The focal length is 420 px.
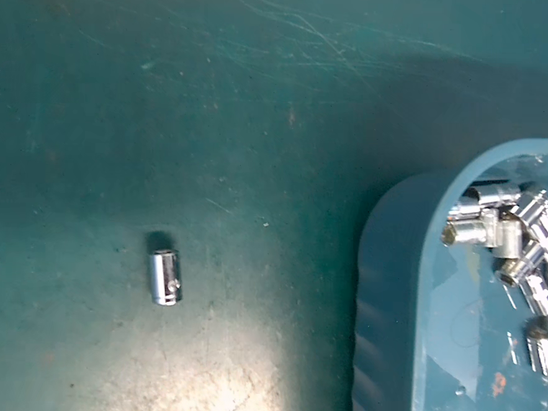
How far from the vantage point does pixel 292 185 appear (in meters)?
0.20

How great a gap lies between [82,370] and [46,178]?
0.08m

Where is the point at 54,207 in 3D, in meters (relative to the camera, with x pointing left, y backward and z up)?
(0.092, -0.166, -0.001)

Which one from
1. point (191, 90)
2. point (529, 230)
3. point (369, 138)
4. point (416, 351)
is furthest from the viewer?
point (529, 230)

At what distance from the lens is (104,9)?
167 mm

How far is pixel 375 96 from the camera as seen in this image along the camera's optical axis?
21.2 centimetres

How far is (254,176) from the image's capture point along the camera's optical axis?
194mm

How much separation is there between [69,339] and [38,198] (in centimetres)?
5.7

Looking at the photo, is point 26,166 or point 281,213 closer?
point 26,166

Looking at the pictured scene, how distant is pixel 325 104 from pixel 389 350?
10.7 centimetres

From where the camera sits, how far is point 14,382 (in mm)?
165

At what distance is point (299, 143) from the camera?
0.20 m

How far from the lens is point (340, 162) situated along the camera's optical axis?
0.21 m

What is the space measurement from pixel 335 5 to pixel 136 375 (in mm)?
185

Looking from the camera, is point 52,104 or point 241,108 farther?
point 241,108

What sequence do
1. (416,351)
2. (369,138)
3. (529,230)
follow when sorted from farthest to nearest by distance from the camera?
(529,230) > (369,138) > (416,351)

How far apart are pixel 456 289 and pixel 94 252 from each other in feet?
0.61

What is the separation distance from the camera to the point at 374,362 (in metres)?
0.19

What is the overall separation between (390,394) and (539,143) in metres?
0.11

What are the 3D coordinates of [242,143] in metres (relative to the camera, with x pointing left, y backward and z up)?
(0.015, -0.191, 0.027)

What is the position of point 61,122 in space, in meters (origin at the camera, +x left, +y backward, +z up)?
(0.088, -0.164, 0.032)

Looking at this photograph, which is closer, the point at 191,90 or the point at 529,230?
the point at 191,90

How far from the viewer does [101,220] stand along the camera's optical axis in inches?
6.79
